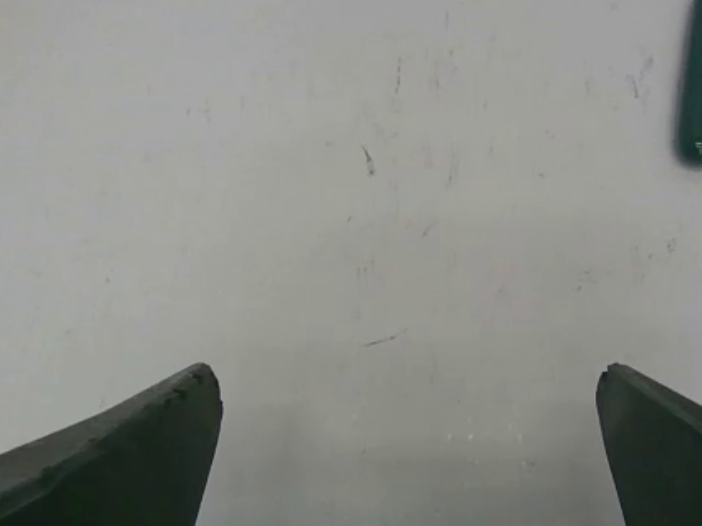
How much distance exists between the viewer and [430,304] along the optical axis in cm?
19.8

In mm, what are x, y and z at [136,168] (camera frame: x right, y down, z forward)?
(-76, -34, 242)

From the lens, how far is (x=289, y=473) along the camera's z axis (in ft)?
0.59

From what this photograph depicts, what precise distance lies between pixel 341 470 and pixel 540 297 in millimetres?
78

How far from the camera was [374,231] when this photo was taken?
0.701ft

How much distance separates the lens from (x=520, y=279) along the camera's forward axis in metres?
0.20

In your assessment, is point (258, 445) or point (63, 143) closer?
point (258, 445)

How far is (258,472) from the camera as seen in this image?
0.18m

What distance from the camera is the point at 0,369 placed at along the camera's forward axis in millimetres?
211

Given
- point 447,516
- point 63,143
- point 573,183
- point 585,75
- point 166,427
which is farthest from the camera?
point 63,143

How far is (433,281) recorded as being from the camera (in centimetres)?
20.1

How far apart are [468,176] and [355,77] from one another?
0.205 feet

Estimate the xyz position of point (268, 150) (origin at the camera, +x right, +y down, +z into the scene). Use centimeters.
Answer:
(-2.9, -4.0, 23.7)

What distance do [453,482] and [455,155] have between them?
0.362 feet

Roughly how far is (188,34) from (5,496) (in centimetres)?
23.0

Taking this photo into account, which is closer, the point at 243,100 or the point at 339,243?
the point at 339,243

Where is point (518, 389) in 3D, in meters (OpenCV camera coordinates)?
(0.048, 0.036, 0.180)

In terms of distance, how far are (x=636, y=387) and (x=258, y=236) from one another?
13.5 cm

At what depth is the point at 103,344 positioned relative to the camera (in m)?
0.21

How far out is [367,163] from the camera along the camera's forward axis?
22.7cm

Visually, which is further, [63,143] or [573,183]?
[63,143]

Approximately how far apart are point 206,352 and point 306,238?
0.05 m

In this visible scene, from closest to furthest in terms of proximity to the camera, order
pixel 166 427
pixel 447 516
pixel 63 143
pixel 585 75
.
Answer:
pixel 166 427, pixel 447 516, pixel 585 75, pixel 63 143
